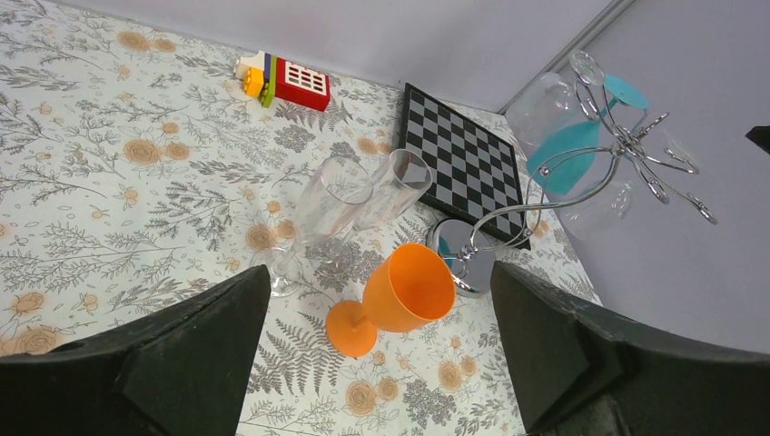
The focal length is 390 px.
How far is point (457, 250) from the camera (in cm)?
67.1
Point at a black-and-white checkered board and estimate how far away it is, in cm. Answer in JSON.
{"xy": [468, 156], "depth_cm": 82.8}
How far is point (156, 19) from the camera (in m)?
0.601
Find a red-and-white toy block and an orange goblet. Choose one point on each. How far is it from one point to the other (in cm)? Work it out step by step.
Red-and-white toy block: at (303, 88), depth ≈ 65.5 cm
Orange goblet: at (409, 285), depth ≈ 44.8 cm
Gap across the image ≈ 34.1 cm
Depth gap = 65.5 − 44.8 = 20.7 cm
Total distance = √(gap across the image² + depth gap²) = √(34.1² + 20.7²) = 39.9 cm
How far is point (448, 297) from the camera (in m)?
0.412
